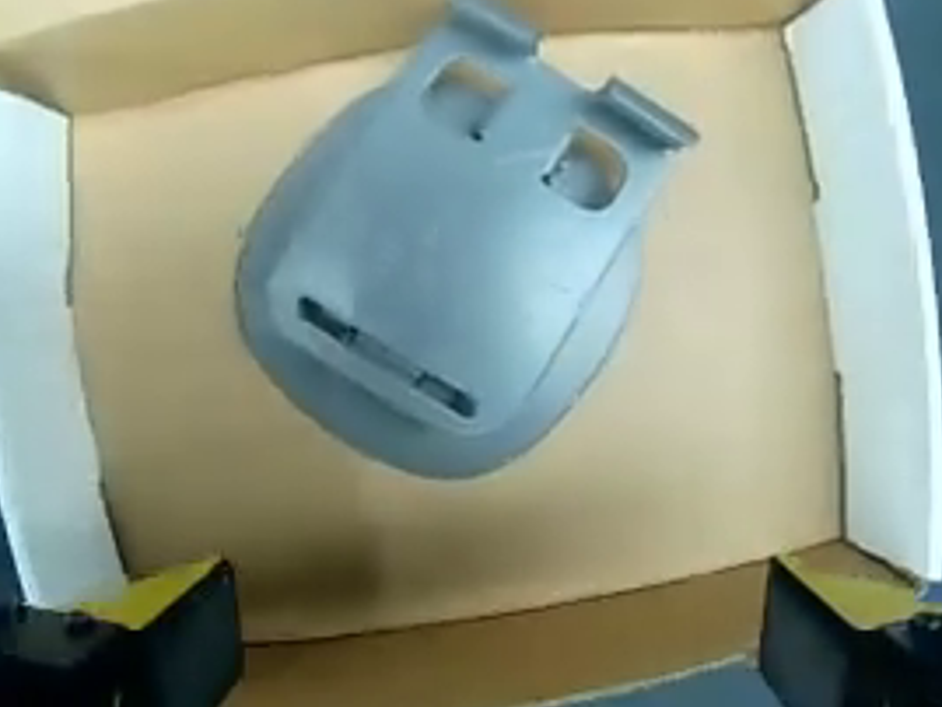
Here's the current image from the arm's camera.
**Give your best guess for how wide the grey metal phone stand seen at column 439, row 274 is.**
8.6 cm

